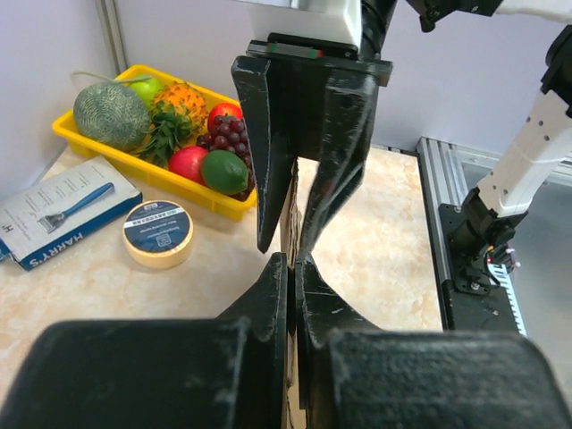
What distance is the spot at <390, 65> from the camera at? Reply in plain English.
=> The camera sees the spot at <390, 65> at a depth of 179 mm.
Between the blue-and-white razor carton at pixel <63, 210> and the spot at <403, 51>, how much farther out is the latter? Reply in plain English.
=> The spot at <403, 51> is more remote from the camera than the blue-and-white razor carton at pixel <63, 210> by 180 mm.
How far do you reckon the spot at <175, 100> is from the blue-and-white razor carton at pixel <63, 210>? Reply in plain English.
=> The real-world distance between the spot at <175, 100> and the blue-and-white razor carton at pixel <63, 210> is approximately 263 mm.
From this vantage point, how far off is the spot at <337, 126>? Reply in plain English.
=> From the lens, the spot at <337, 126> is about 187 mm away.
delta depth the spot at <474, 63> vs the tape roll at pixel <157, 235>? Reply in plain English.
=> The additional distance from the camera to the spot at <474, 63>, beyond the tape roll at pixel <157, 235>, is 184 mm.
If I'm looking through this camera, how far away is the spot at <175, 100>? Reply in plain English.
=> The distance between the camera and the spot at <175, 100> comes out to 626 mm.
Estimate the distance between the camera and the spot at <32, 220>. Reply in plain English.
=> From where the picture was taken, the spot at <32, 220> is about 505 mm away.
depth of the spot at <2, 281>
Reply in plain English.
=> Looking through the camera, the spot at <2, 281> is about 477 mm away.
